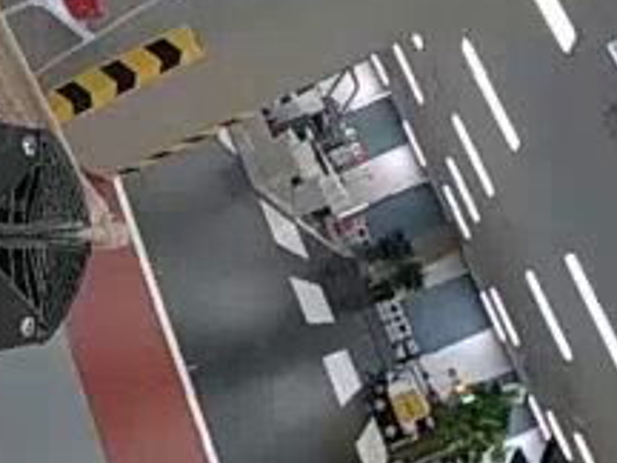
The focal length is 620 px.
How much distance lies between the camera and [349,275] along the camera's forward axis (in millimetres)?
13194

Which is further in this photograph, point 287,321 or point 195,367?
point 287,321

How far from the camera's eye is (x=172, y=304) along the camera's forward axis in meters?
3.273

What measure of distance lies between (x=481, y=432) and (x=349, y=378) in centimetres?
211.6

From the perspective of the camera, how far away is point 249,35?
2.298 metres

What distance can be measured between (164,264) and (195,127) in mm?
897

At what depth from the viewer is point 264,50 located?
2436 mm

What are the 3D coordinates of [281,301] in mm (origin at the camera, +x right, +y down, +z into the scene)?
(-264, 668, 5925)

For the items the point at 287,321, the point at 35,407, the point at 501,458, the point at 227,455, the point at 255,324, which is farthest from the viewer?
the point at 501,458

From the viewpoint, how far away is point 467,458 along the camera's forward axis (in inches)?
326.01

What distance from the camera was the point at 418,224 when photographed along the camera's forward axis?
50.630ft

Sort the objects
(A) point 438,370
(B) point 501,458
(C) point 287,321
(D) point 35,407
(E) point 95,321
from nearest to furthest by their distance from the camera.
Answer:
(D) point 35,407, (E) point 95,321, (C) point 287,321, (B) point 501,458, (A) point 438,370

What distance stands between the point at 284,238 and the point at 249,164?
39.87 inches

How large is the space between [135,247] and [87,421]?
117.6 cm

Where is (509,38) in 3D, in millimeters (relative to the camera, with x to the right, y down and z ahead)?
(1649, -1584, 5109)

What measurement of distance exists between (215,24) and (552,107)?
11.252 feet

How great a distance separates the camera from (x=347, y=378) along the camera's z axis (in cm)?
768.0

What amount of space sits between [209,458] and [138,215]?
1.301 metres

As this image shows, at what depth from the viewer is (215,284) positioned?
414.2 centimetres

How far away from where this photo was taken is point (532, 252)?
765.6 cm

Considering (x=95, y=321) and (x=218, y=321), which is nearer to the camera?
(x=95, y=321)

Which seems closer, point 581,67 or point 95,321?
point 95,321

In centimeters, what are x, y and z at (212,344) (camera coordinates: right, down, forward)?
(-56.1, 65.9, 361.3)
